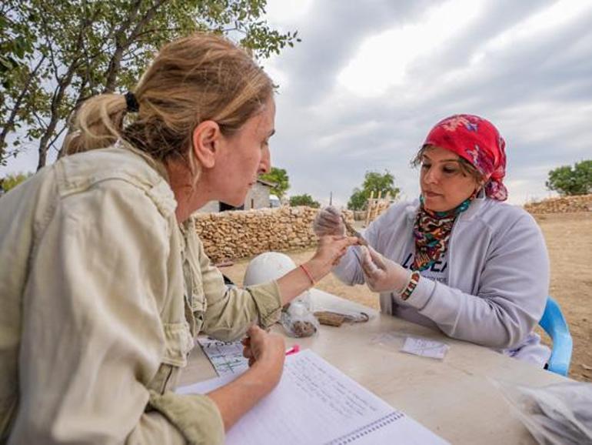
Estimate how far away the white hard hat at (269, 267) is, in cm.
212.9
